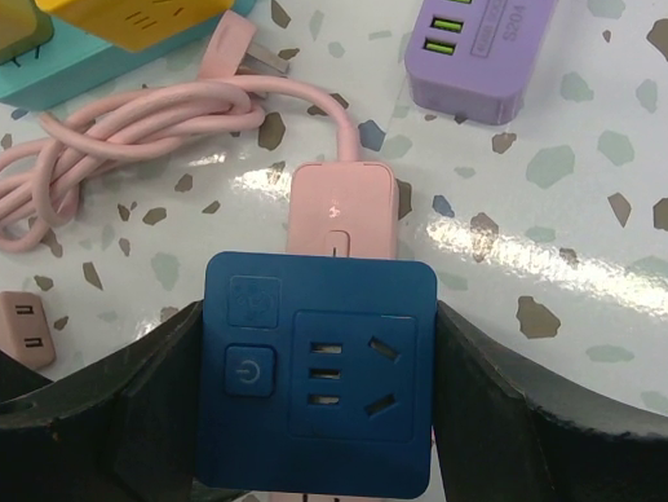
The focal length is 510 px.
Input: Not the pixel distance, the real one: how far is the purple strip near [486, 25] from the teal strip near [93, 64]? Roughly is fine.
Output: They're about 19 cm apart.
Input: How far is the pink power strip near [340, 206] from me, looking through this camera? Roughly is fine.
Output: The depth is 21 cm.
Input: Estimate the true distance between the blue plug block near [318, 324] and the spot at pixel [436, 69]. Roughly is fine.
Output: It comes to 13 cm.
